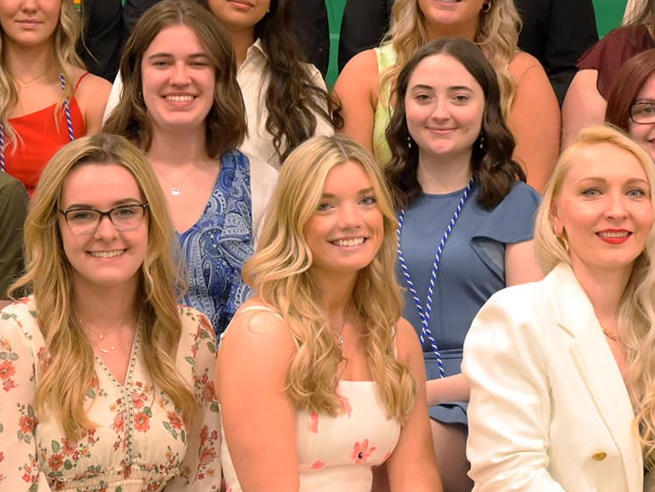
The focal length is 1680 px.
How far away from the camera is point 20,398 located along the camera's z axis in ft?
8.05

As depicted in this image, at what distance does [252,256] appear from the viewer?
2.89 metres

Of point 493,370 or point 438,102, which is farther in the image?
point 438,102

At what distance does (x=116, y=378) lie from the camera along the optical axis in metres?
2.55

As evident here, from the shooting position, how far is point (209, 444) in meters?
2.63

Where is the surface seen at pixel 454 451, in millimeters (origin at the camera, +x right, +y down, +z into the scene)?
(216, 349, 2845)

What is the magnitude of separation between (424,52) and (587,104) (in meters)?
0.42

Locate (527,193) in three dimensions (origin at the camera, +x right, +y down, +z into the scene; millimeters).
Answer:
(367, -96, 3065)

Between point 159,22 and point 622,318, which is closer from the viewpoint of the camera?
point 622,318

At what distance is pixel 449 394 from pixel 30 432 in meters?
0.76

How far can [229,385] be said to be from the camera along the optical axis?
2496 millimetres

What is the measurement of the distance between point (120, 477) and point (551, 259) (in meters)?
0.73

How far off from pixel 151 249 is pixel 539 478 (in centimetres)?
69

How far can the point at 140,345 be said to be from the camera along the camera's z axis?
2594 millimetres

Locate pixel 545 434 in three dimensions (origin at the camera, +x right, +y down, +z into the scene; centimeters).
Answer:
(32, 28, 246)

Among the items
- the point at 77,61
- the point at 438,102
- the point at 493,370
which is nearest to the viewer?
the point at 493,370

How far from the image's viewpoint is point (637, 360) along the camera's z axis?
2507 mm

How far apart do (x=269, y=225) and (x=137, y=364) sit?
0.98 feet

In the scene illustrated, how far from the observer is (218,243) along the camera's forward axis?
3.07 meters

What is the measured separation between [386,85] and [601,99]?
1.44 feet

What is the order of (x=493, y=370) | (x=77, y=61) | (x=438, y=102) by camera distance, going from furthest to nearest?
1. (x=77, y=61)
2. (x=438, y=102)
3. (x=493, y=370)

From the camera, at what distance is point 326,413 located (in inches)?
99.2

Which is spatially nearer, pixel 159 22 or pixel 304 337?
pixel 304 337
